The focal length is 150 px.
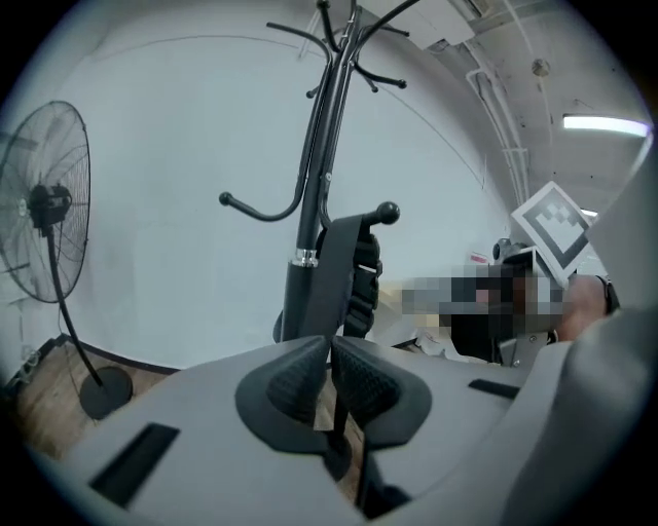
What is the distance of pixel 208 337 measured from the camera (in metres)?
0.700

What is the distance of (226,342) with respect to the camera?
2.466ft

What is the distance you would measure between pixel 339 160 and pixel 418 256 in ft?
3.460

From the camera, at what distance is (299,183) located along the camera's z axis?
221mm

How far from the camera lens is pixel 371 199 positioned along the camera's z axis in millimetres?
962

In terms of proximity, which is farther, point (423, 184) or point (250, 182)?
point (423, 184)

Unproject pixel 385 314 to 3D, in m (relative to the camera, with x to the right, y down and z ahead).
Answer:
(0.463, 0.451, 1.240)

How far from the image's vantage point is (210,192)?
57.8 cm

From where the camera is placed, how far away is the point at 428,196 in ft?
3.947

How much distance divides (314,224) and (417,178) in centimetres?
132.0

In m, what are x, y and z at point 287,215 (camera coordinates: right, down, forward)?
(-0.067, -0.072, 0.232)

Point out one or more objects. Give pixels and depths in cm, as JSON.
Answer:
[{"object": "ball-tipped hook", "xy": [387, 214], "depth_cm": 13.4}, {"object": "rack pole", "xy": [307, 257], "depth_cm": 22.7}]

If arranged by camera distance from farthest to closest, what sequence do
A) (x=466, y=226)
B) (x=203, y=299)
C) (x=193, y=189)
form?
(x=466, y=226)
(x=203, y=299)
(x=193, y=189)

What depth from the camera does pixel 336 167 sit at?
32.06 inches

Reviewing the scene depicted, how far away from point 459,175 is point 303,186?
2.129 m

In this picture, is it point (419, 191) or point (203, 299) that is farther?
point (419, 191)

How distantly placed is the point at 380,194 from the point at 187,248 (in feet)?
3.807

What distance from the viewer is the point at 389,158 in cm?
94.9
